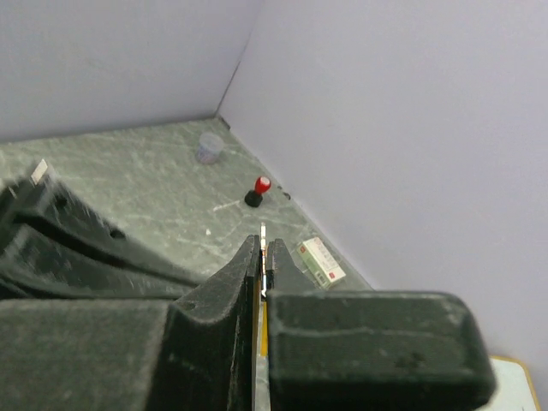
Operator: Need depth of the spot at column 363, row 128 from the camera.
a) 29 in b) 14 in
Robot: a
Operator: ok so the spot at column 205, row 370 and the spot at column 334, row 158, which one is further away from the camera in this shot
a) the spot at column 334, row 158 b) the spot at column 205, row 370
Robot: a
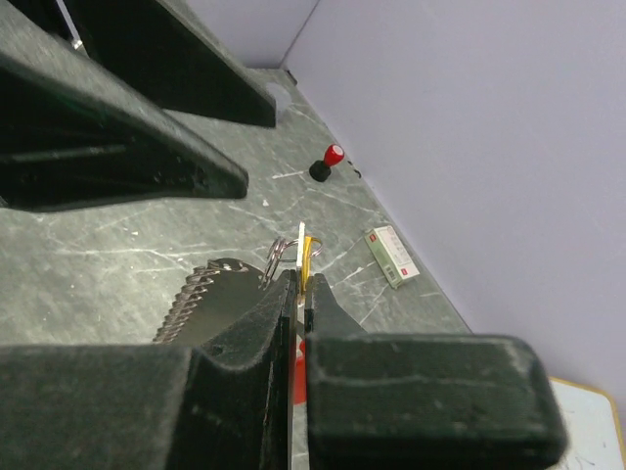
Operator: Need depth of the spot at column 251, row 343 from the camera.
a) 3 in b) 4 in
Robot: a
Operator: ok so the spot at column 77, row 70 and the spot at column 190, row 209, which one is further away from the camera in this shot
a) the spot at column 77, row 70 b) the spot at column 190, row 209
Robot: b
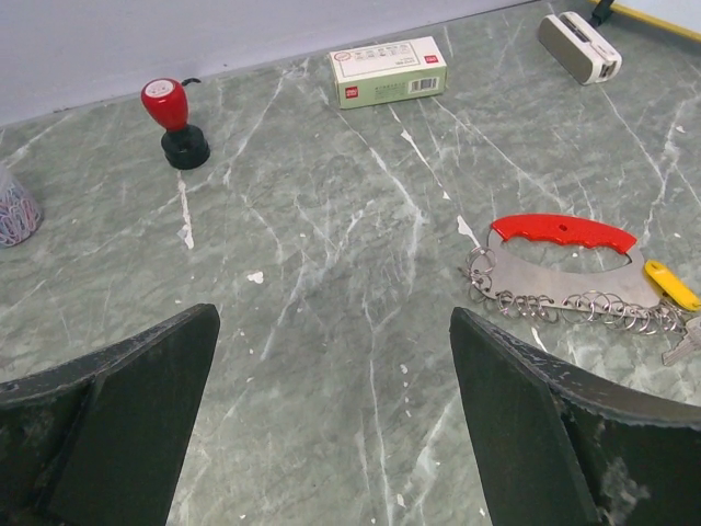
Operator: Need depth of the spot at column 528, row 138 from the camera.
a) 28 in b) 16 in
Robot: b
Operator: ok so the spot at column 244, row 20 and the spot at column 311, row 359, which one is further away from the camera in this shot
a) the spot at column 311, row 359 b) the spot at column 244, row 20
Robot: b
